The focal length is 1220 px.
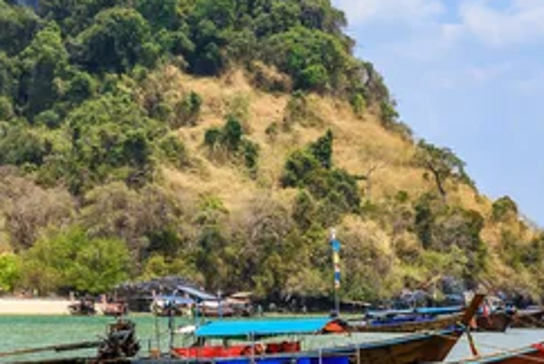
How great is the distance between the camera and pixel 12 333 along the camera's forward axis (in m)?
68.6

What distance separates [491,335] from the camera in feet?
225

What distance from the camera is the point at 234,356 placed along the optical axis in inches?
1192

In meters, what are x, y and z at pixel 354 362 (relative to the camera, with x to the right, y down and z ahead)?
(1.89, 4.11, 28.27)

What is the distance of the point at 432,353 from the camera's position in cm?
2925

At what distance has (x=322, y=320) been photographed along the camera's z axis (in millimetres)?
30310

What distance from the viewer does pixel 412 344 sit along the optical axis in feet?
94.2

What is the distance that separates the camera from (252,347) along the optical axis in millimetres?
29023

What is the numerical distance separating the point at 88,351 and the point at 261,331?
23.8 m

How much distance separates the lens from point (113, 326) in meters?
31.6

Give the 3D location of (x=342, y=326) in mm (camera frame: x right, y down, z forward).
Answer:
(1861, 3749, 32145)

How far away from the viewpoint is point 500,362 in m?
24.6

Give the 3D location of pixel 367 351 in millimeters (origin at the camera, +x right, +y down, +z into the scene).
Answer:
(2279, 3998, 29262)
